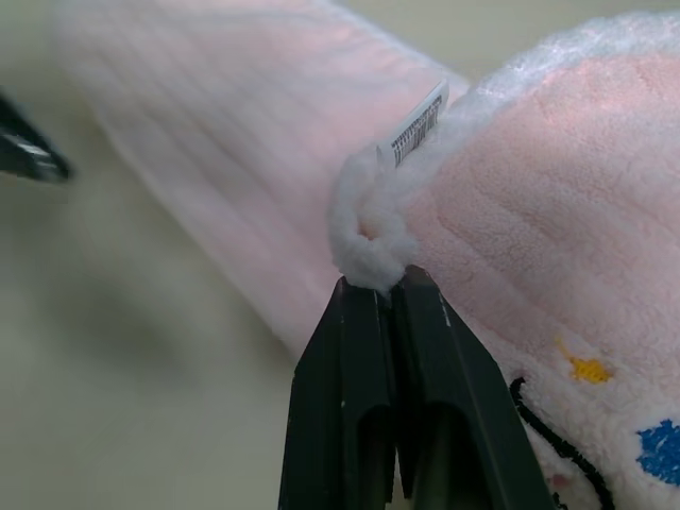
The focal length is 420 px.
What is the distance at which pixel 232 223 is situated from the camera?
150mm

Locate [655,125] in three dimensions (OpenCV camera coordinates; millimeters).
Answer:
(79, -32, 103)

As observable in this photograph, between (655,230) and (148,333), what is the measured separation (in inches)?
5.68

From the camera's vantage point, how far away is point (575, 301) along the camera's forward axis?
90mm

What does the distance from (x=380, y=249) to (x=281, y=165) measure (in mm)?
85

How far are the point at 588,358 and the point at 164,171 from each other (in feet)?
0.518

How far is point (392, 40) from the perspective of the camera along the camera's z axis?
18.7 cm

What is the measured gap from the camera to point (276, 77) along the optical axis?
18.4 centimetres

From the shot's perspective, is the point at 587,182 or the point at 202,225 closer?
the point at 587,182

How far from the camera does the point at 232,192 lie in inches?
6.22

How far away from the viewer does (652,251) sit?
0.091m

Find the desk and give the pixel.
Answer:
(126, 350)

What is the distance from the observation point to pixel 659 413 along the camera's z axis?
0.256 ft

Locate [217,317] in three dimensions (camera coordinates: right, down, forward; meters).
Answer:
(-0.038, 0.020, 0.136)

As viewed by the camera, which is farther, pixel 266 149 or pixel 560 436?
pixel 266 149

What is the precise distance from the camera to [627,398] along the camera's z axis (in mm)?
80

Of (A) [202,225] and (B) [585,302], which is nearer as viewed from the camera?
(B) [585,302]

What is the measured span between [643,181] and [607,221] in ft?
0.046
